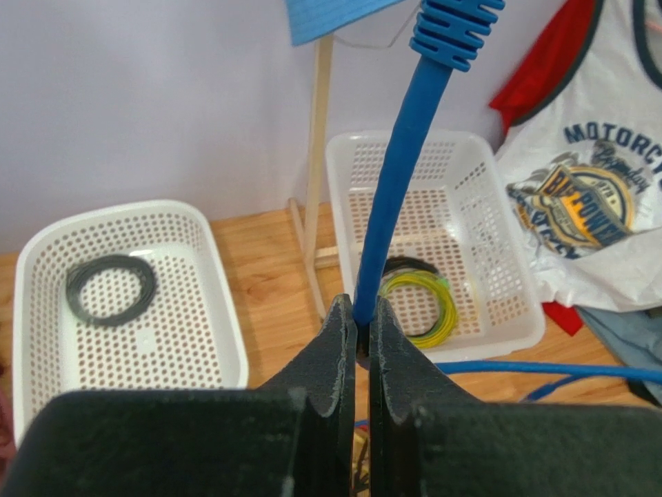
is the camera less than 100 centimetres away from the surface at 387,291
Yes.

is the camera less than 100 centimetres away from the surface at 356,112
Yes.

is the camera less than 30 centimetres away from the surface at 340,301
Yes.

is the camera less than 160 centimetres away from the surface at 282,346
Yes.

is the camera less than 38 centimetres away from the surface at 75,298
No.

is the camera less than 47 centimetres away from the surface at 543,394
No.

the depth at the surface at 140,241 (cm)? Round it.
71 centimetres.

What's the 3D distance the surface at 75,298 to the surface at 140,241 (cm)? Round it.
12 centimetres.

